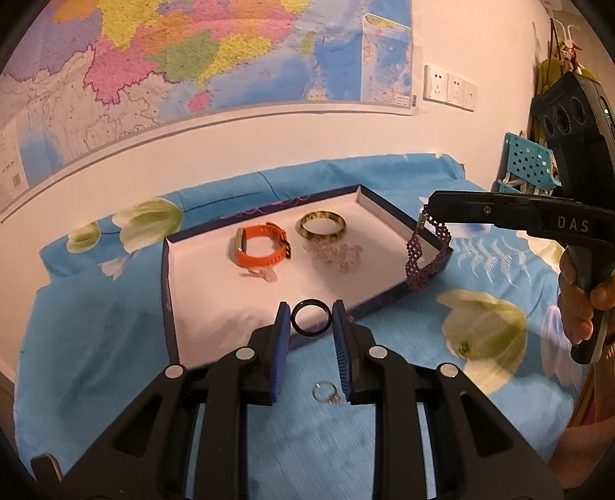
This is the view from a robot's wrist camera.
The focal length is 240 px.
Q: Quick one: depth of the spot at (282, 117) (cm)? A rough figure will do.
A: 34
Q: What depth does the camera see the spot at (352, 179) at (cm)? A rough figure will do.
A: 42
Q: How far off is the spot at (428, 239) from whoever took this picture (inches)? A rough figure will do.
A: 11
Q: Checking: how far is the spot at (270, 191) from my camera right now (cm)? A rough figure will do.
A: 37
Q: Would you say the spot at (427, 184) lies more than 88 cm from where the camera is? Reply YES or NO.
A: NO
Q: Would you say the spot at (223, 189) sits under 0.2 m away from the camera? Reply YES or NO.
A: NO
